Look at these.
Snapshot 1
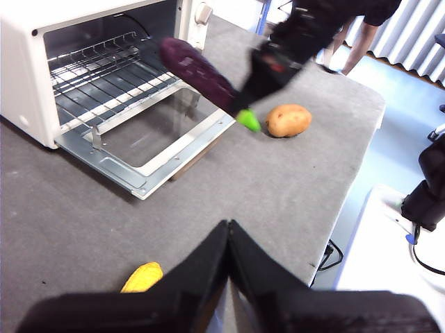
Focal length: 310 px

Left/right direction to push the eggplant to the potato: right.
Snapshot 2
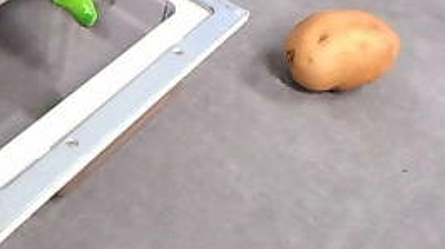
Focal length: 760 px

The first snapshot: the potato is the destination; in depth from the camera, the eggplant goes farther
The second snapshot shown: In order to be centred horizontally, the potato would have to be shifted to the left.
